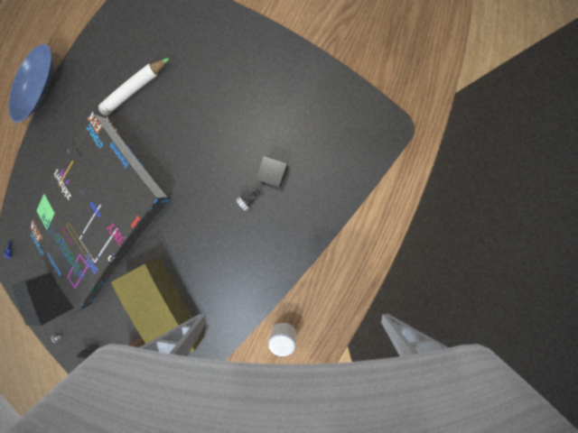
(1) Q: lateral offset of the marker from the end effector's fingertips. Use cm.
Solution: 16.7 left
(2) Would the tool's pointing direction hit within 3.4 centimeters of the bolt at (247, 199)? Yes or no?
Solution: no
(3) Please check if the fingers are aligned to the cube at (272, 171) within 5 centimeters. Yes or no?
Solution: no
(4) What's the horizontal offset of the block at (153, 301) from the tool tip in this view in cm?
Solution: 13.4 left
